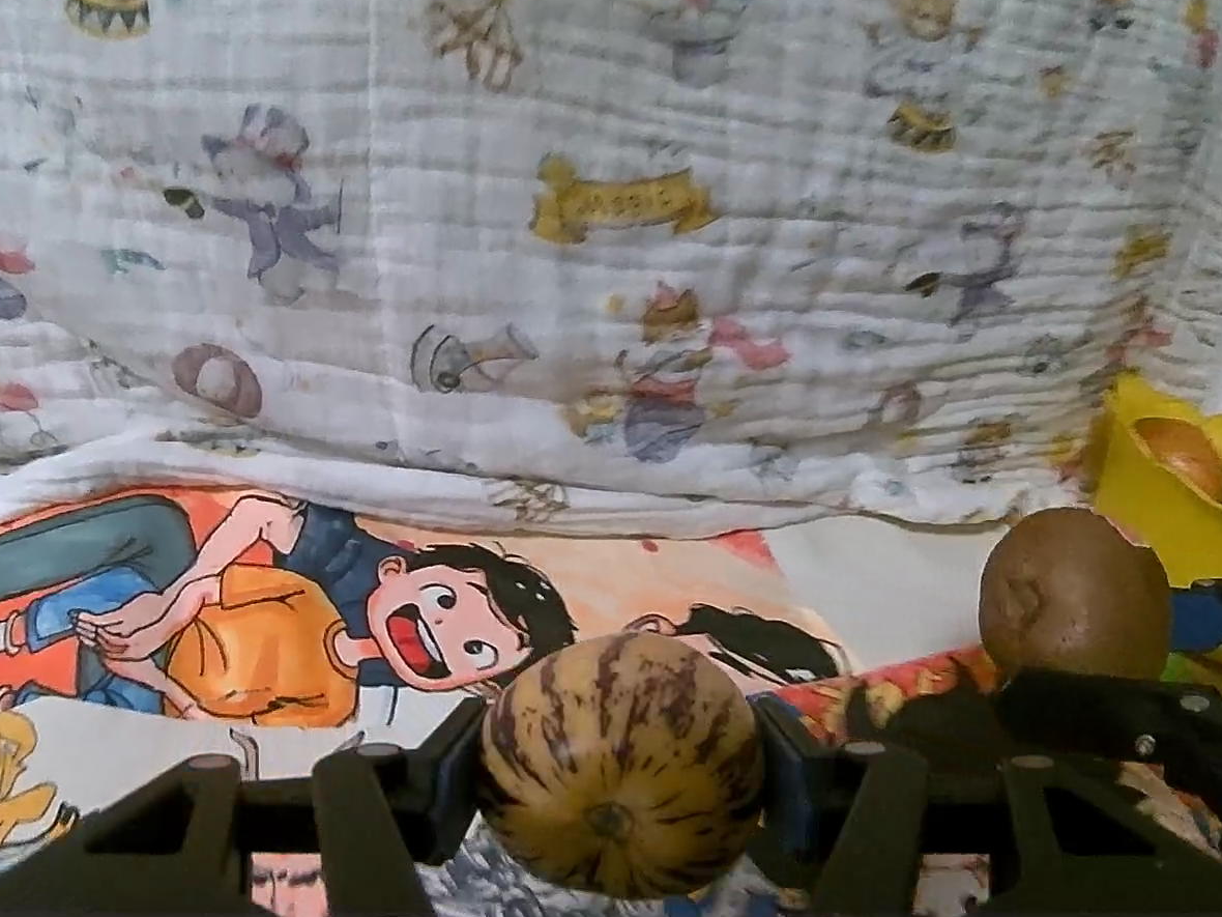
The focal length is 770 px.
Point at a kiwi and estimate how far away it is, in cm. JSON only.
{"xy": [1070, 598], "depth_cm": 16.1}
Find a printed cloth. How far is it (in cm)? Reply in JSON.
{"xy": [702, 172], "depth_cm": 26.2}
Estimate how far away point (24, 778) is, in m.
0.173
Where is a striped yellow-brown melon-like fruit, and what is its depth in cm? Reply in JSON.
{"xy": [621, 752], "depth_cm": 11.5}
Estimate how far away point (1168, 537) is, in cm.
32.4
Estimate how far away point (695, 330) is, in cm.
29.7
